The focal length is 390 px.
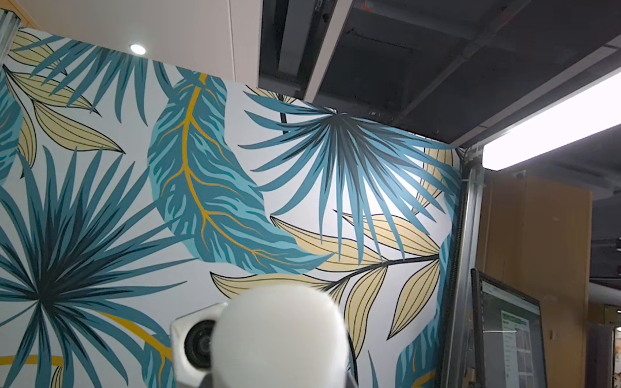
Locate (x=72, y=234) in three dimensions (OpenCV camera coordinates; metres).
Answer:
(-0.455, 0.072, 0.704)

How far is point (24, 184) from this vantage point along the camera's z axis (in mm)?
702

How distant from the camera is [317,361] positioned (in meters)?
0.064

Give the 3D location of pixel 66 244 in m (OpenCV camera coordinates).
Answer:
(-0.464, 0.088, 0.699)

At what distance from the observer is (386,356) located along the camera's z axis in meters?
0.776

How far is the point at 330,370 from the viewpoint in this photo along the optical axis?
0.064m

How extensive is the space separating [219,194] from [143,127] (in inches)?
7.99

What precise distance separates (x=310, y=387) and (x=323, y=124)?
0.770 meters

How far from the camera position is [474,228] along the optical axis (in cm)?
81.9

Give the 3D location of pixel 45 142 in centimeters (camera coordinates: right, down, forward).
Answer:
(-52.9, -9.7, 72.0)

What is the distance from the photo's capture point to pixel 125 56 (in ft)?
2.526

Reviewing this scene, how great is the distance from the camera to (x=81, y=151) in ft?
2.387

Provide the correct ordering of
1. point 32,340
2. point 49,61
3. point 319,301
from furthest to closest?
point 49,61
point 32,340
point 319,301

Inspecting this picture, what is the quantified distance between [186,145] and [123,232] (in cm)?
19.6

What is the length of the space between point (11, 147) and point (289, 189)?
556mm

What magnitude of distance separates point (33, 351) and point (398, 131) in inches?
31.63

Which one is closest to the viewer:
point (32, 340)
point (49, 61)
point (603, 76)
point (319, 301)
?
point (319, 301)

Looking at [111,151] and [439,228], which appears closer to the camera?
[111,151]

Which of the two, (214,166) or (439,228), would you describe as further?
(439,228)

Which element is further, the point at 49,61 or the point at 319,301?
the point at 49,61

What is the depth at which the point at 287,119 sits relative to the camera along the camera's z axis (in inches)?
31.50

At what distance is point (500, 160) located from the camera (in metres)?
0.740

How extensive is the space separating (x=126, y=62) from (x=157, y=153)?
0.660ft
